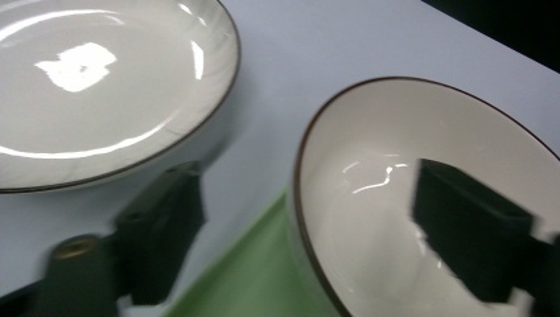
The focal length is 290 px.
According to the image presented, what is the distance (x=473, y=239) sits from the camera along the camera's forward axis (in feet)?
0.223

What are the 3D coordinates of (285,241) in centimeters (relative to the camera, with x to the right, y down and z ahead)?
(0.3, 4.0, 14.0)

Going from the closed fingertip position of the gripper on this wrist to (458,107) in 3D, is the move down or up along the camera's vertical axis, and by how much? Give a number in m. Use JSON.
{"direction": "up", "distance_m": 0.031}

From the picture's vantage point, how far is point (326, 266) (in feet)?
0.450

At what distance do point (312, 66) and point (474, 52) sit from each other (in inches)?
6.59

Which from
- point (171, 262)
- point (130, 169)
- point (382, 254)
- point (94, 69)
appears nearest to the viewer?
point (171, 262)

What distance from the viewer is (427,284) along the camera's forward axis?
0.142 meters

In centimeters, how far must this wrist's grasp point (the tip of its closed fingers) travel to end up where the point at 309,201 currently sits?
3.7

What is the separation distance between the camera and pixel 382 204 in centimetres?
15.8

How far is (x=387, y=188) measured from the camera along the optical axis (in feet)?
0.524

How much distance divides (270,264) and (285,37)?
0.170 metres

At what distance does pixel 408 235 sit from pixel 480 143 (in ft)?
0.191

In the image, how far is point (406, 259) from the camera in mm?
147

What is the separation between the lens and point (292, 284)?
0.428ft

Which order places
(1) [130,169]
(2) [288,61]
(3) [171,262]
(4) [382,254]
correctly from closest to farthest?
(3) [171,262] < (1) [130,169] < (4) [382,254] < (2) [288,61]

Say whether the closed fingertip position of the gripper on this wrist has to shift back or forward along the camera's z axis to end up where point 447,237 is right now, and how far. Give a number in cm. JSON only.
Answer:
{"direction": "back", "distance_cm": 3.7}

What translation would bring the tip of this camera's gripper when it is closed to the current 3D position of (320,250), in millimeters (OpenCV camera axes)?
(10, 37, 26)

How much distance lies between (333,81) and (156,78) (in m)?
0.119

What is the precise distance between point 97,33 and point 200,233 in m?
0.148

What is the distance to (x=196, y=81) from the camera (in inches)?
6.68

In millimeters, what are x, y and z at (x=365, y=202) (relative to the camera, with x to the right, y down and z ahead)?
(46, 24, 157)

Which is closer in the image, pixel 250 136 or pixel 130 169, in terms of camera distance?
pixel 130 169

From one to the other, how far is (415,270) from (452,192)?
0.293 ft

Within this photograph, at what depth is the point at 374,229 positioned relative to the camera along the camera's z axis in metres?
0.151

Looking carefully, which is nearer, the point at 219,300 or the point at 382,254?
the point at 219,300

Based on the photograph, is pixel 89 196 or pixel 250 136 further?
pixel 250 136

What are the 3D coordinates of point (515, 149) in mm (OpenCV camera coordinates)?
(105, -4, 127)
